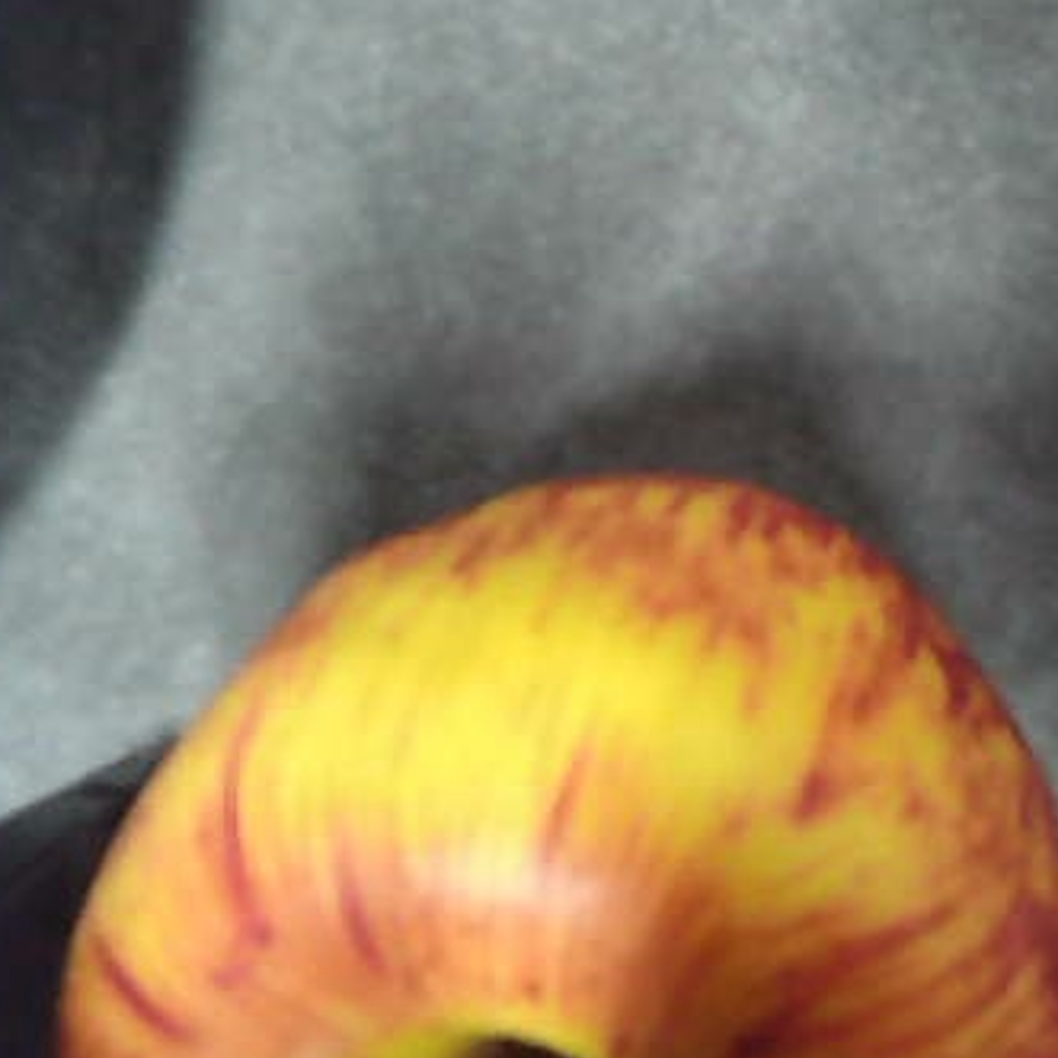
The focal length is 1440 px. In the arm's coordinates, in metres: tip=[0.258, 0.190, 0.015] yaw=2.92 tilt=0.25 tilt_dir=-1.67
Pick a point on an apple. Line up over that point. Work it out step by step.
Apple: at (615, 839)
Where the gripper would land: (698, 779)
Error right in the image: about -0.003 m
Error up in the image: about 0.015 m, after correcting for the viewing angle (in raw pixels, the point is below the landing spot)
Image right, in the arm's axes = (cos(yaw), sin(yaw)) = (cos(2.92), sin(2.92)) = (-0.976, 0.220)
Image up, in the arm's axes = (-sin(yaw), cos(yaw)) = (-0.220, -0.976)
Move = error right * image right + error up * image up = -0.003 * (-0.976, 0.220) + 0.015 * (-0.220, -0.976) = (0.000, -0.015) m
Goal = tip + move = (0.258, 0.190) + (0.000, -0.015) = (0.258, 0.175) m
Length of the move = sqrt(0.000^2 + (-0.015)^2) = 0.015 m
Lined up before moving (within 0.02 m)? 0.015 < 0.02, so yes
